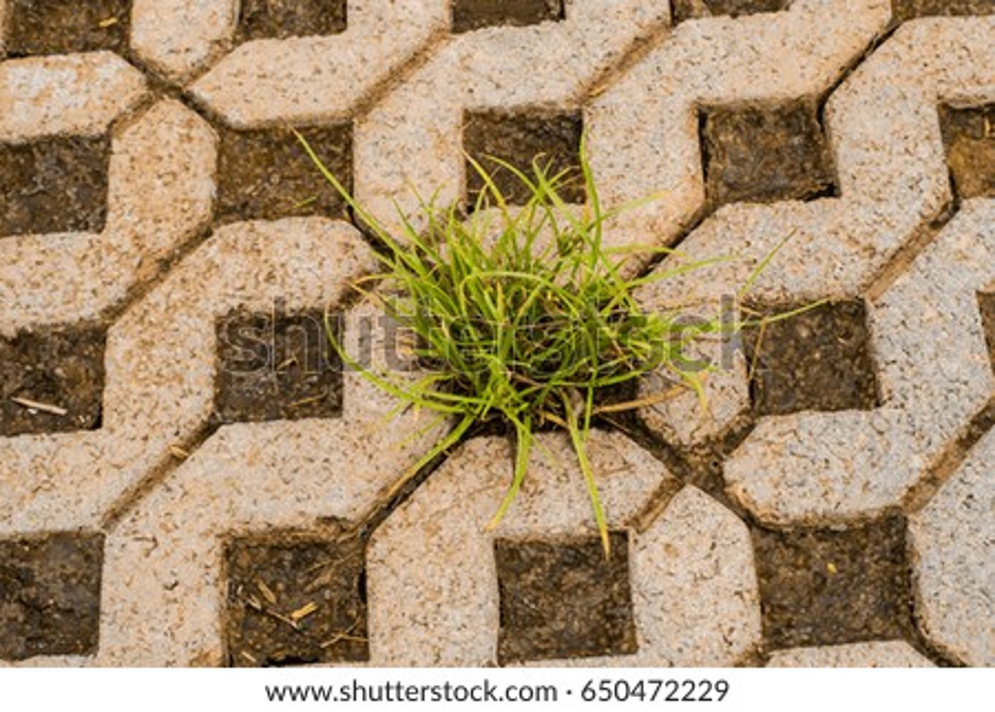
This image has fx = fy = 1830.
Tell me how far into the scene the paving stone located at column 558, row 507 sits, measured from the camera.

Depth: 113.1 cm.

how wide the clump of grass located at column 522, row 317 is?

About 26.4 cm, judging by the image.

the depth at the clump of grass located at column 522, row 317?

About 111.4 cm from the camera.

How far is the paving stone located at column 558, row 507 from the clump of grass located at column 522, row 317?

Around 12.0 cm, point to point.

